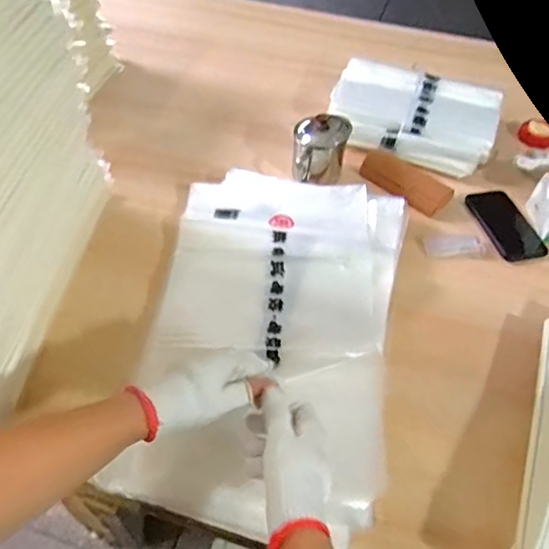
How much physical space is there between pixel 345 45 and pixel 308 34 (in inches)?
3.53

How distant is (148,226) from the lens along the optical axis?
82.6 cm

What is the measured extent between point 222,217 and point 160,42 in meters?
0.58

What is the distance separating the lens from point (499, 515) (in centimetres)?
55.6

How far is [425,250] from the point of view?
79.4 centimetres

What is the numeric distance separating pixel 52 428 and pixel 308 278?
15.79 inches

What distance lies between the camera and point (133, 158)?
0.91 meters

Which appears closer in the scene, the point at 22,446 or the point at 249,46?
the point at 22,446

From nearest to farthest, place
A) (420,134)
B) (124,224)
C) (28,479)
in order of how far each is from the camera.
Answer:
(28,479), (124,224), (420,134)

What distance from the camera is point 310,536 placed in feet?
1.34

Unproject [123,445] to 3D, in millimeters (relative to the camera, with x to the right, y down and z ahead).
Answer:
(-131, 149, 452)

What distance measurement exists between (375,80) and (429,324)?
0.50m

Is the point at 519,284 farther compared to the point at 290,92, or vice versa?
the point at 290,92

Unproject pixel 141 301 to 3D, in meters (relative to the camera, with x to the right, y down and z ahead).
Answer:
(-0.190, 0.039, 0.742)

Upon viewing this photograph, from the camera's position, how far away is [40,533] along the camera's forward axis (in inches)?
50.63

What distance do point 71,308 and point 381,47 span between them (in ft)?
2.92

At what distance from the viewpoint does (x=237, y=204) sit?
0.83 metres

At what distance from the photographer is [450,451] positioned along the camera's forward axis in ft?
2.02

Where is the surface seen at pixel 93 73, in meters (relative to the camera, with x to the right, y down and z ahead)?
(-0.362, -0.402, 1.042)

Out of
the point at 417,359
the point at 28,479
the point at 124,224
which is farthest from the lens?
the point at 124,224

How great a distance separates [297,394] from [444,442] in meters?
0.22

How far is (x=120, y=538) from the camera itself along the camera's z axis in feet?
4.19

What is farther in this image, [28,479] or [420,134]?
[420,134]
